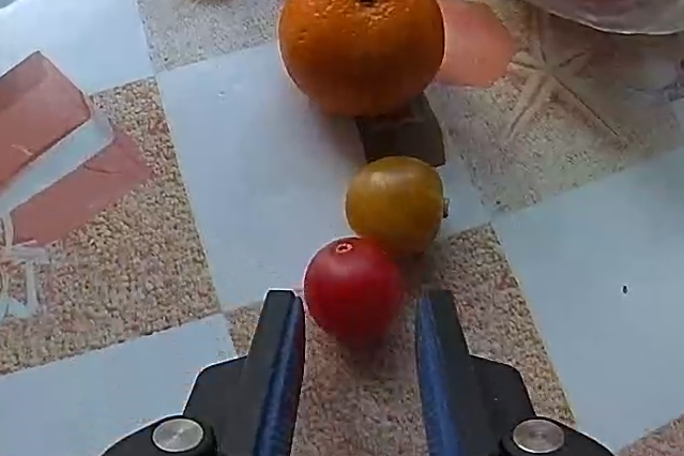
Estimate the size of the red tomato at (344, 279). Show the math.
True span ≈ 2.1 cm
Endpoints: (317, 253), (390, 325)
Span in the image = sqrt((390 - 317)^2 + (325 - 253)^2) = 103 px
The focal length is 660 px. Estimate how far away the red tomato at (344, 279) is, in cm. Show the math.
Distance from the camera = focal length * true span / span in the image = 660 * 2.1 / 103 = 13.5 cm
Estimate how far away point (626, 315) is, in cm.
14.8
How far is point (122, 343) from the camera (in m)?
0.14
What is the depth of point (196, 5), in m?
0.17
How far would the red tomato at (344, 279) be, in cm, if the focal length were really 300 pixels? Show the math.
Distance from the camera = focal length * true span / span in the image = 300 * 2.1 / 103 = 6.1 cm
